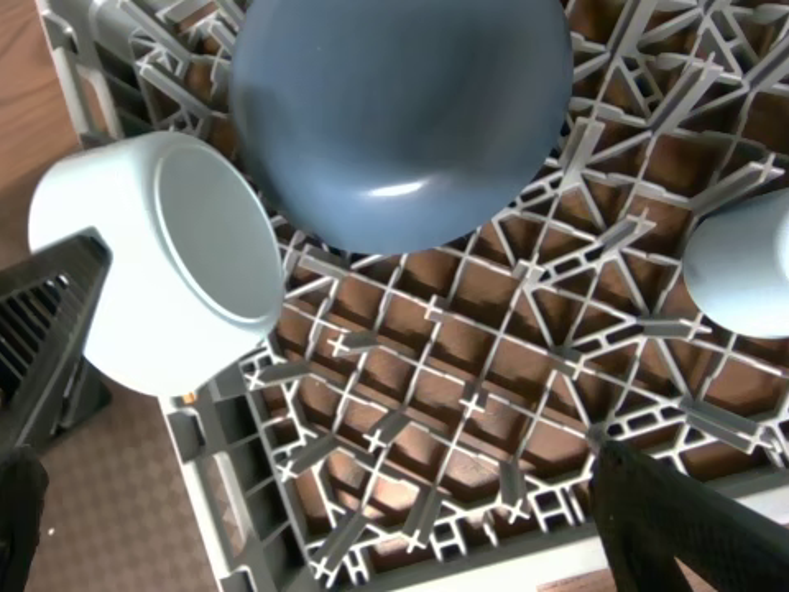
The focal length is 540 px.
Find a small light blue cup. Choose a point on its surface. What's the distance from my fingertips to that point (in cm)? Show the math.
Where the fingertips would meet: pixel (319, 489), depth ≈ 9.5 cm
Small light blue cup: pixel (770, 255), depth ≈ 22.2 cm
Ahead = object depth − fingertip depth = 22.2 − 9.5 = 12.7 cm
Right of the fingertips ≈ 19.0 cm
Down from the fingertips ≈ -5.1 cm
Distance = √(ahead² + right² + down²) = √(12.7² + 19.0² + (-5.1)²) = 23.4 cm
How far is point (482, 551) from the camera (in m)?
0.329
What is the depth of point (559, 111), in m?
0.272
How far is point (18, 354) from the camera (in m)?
0.190
